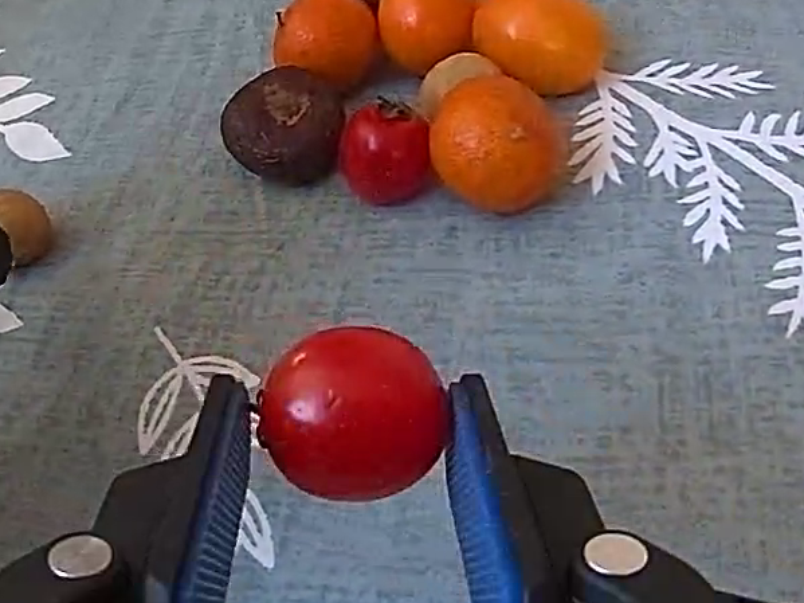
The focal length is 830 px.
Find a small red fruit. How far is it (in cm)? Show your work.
Position in the image: (352, 408)
Opposite edges: (258, 414), (448, 414)
Size in the image = 448 - 258 = 190 px
Real size ≈ 2.8 cm
Distance from the camera = focal length · real size / size in the image = 830 · 2.8 / 190 = 12.2 cm
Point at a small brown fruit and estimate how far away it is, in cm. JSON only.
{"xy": [285, 118], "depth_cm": 25.8}
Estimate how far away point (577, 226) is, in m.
0.227
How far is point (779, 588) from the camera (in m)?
0.141
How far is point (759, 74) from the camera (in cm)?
25.7
